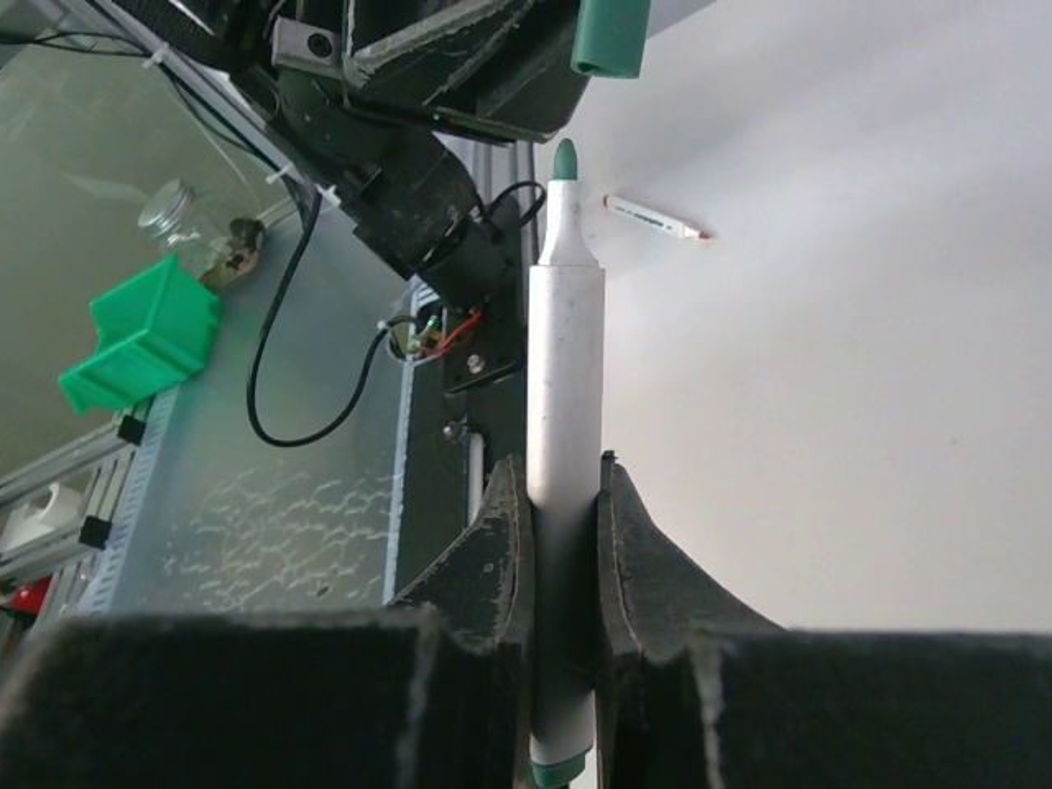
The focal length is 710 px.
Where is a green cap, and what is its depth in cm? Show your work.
Position in the image: (609, 36)
Opposite edges: (575, 31), (643, 42)
Span in pixels = sqrt((643 - 575)^2 + (42 - 31)^2) = 69 px
Real span: about 1.2 cm
Distance from the camera = focal length * real span / span in pixels = 710 * 1.2 / 69 = 12.3 cm
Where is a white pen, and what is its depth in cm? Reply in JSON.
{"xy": [564, 329], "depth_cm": 11.3}
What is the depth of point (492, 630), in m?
0.070
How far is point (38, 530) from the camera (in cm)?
76.3
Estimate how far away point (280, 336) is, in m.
0.732
